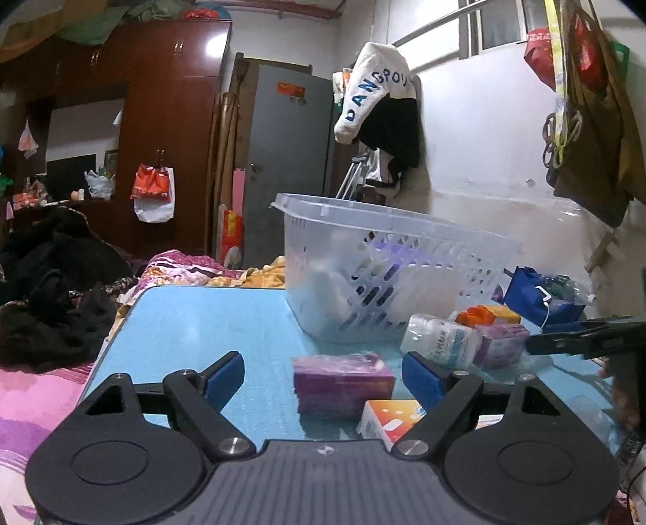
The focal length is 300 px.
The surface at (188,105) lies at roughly 199 centimetres from the camera.
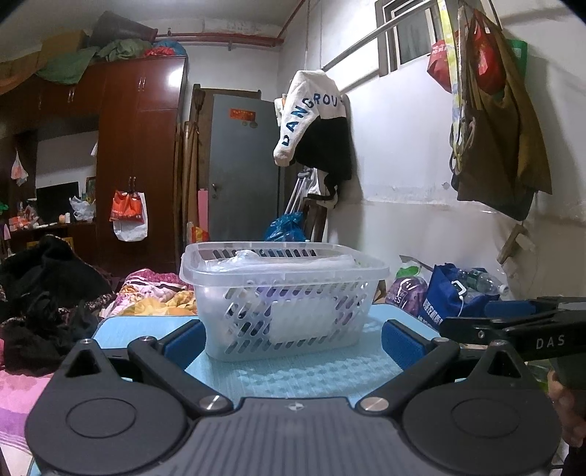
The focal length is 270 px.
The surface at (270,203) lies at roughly 291 centimetres from the camera.
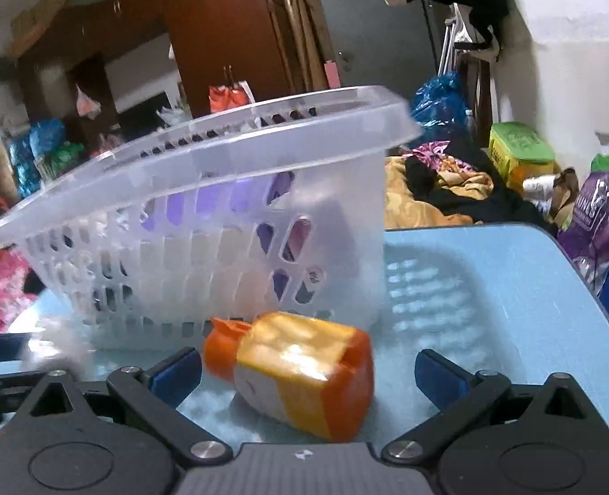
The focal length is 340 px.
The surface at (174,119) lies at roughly 248 centimetres from the camera.
